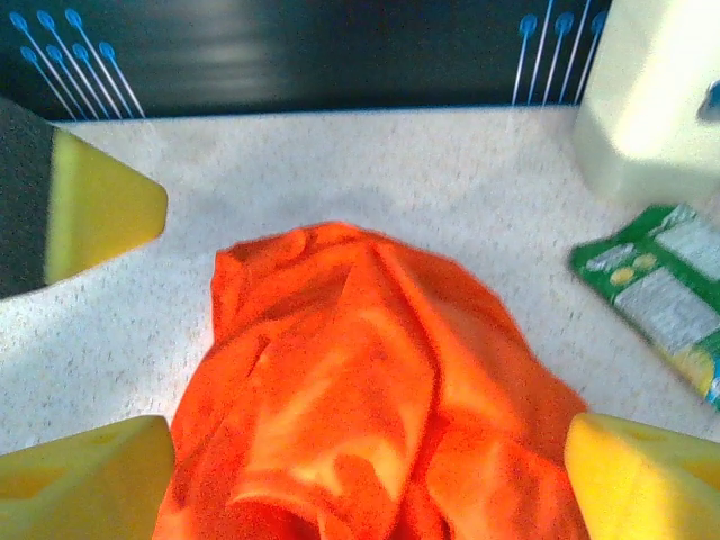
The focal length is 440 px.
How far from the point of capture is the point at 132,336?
40.6 cm

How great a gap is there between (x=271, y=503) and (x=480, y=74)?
491 mm

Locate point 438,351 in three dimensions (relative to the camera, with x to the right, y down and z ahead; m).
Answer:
(0.044, 0.044, 0.252)

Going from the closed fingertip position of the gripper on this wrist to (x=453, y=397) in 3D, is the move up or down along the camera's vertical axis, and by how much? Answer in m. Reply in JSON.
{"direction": "down", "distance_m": 0.034}

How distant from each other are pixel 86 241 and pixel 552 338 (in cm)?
34.6

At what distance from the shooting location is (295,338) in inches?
11.84

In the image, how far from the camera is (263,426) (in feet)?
0.889

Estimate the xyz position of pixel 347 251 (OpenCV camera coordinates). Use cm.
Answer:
(-1.4, -2.2, 41.2)

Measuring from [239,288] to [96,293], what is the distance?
162 mm

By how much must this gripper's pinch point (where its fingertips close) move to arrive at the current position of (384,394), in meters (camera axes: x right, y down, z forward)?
(0.012, 0.034, 0.160)

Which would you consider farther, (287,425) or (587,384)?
(587,384)

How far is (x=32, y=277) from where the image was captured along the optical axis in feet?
0.315

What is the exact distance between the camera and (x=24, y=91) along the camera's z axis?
0.598 metres

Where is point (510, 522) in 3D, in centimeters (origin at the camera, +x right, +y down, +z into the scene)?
(7.8, 13.1, 23.0)

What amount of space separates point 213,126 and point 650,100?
480mm

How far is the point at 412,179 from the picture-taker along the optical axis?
47.7 centimetres

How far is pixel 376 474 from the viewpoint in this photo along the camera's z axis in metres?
0.246

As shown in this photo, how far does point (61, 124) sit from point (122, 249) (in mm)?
647

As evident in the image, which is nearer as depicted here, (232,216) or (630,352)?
(630,352)

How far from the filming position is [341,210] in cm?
46.3

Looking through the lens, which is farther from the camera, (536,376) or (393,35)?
(393,35)

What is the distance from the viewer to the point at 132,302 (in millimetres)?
428

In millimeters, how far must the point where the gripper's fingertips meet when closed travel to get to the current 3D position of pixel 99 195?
83

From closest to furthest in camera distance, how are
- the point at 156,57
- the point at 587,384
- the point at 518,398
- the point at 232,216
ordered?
the point at 518,398
the point at 587,384
the point at 232,216
the point at 156,57

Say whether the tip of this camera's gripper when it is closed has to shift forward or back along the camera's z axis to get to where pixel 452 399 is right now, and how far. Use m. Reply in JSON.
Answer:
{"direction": "forward", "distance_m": 0.154}

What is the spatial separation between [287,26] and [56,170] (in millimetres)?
474

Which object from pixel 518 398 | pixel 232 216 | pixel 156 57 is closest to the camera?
pixel 518 398
